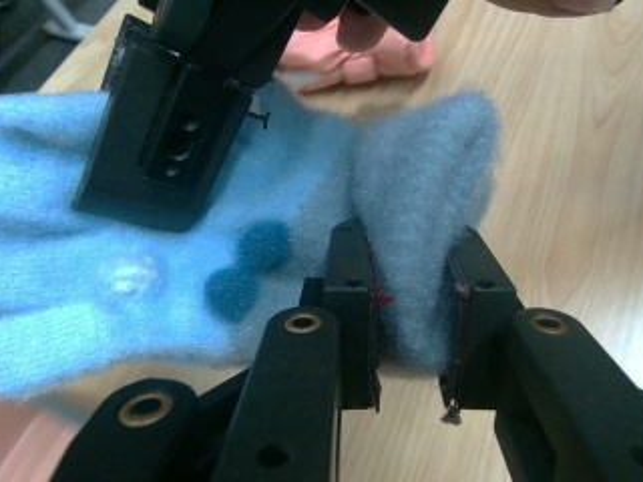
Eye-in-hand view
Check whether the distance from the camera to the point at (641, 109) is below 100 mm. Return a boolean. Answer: False
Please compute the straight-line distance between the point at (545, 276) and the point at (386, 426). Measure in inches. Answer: 4.6 in
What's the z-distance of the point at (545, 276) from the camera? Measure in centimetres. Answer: 22.8 cm
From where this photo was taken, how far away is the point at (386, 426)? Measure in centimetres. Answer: 21.7 cm
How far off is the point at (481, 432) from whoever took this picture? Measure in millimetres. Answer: 203 mm
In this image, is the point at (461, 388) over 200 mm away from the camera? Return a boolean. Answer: False
